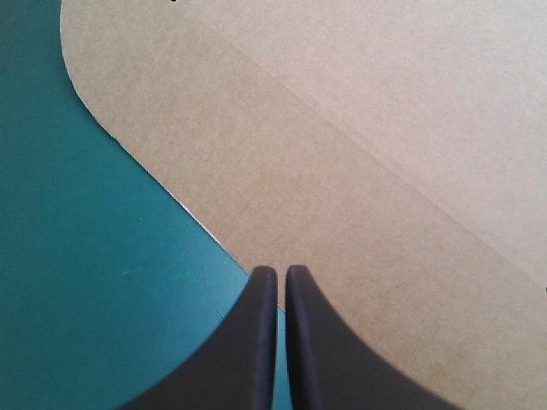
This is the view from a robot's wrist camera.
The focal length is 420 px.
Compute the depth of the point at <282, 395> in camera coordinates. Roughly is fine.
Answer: 9 inches
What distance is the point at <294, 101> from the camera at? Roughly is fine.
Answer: 11 inches
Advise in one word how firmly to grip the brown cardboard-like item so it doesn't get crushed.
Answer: Gently
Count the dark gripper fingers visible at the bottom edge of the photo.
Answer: Two fingers
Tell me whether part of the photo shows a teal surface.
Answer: Yes, it does
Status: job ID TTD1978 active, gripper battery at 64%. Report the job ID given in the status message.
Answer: The job ID is TTD1978.
